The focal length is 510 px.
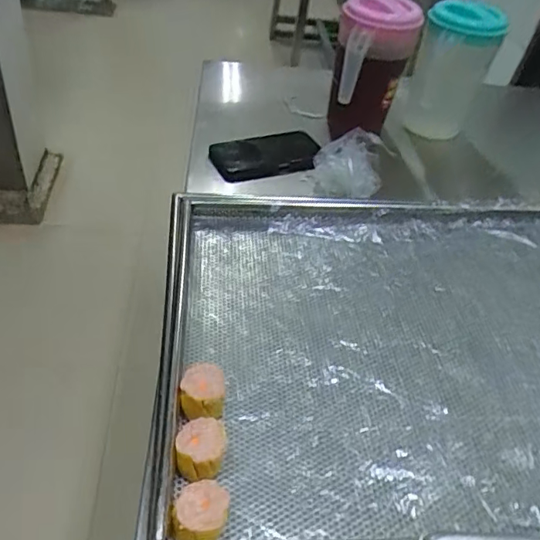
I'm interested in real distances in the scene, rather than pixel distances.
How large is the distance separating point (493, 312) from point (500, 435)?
156mm

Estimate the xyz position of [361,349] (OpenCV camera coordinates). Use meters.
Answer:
(0.088, 0.077, 0.495)

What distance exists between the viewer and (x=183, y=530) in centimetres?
32.1

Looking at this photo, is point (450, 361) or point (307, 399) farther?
point (450, 361)

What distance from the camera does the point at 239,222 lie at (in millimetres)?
630

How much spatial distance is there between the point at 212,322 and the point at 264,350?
6.1 centimetres

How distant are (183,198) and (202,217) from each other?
34mm

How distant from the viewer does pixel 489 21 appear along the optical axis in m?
0.764

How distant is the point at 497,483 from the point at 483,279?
0.839ft

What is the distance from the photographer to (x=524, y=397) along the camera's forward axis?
47.2 centimetres

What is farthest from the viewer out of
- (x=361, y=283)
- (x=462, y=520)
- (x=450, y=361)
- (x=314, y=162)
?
(x=314, y=162)

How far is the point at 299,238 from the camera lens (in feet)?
2.022

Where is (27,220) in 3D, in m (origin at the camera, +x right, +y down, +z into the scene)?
(-0.853, -0.174, 1.745)

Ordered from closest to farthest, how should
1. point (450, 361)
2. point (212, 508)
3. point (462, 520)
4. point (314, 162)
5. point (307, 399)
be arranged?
point (212, 508) → point (462, 520) → point (307, 399) → point (450, 361) → point (314, 162)

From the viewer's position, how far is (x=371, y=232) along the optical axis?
2.073 ft

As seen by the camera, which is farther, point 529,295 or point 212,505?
point 529,295

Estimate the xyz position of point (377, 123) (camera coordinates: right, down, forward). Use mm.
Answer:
(180, -246, 876)

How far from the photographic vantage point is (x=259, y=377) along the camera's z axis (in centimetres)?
45.7

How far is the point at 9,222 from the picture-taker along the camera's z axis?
1.751 m

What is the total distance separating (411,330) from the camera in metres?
0.526

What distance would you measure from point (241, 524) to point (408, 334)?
0.258m

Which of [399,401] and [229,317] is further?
[229,317]

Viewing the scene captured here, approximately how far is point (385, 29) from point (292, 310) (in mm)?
440
